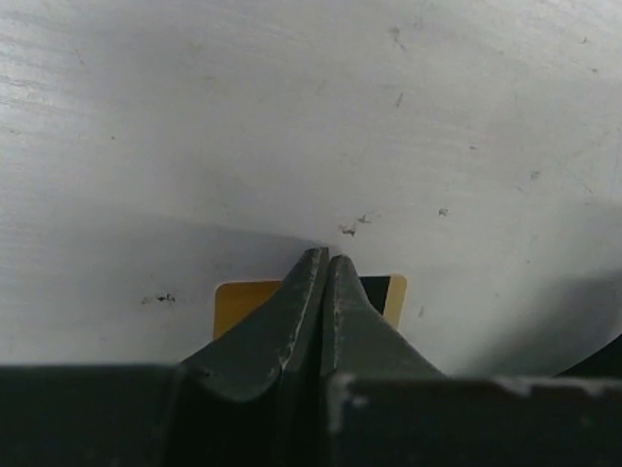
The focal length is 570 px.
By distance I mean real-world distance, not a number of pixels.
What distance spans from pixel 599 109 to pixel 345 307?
0.330 feet

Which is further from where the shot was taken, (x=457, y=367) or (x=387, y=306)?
(x=457, y=367)

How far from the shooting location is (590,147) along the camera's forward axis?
157 millimetres

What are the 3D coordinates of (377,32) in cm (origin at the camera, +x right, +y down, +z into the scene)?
(1.5, -4.5, 12.6)

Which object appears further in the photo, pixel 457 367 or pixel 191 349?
pixel 457 367

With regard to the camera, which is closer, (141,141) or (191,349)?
(141,141)

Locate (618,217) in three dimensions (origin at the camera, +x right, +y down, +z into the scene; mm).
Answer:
(97, -5, 173)

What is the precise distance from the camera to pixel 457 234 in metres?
0.159

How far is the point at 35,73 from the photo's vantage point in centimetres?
11.3

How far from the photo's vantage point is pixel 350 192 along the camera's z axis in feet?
0.473

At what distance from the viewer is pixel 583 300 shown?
0.187m

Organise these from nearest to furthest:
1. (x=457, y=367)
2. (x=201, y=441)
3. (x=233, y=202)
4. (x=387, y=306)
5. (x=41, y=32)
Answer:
1. (x=201, y=441)
2. (x=41, y=32)
3. (x=233, y=202)
4. (x=387, y=306)
5. (x=457, y=367)

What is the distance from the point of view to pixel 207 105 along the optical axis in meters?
0.125

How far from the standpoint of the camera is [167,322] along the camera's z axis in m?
0.148

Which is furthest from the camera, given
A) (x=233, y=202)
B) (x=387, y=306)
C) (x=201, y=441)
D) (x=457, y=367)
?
(x=457, y=367)

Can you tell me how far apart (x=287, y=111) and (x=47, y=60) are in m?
0.050

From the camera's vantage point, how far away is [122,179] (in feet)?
0.419

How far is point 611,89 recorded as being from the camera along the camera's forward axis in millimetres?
150

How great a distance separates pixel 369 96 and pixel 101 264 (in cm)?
7.4

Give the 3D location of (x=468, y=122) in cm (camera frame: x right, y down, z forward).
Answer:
(4.1, -2.8, 14.3)

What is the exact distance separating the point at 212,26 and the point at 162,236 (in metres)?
0.050

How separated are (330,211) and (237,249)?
0.025m

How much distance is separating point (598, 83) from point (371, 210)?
0.233 ft
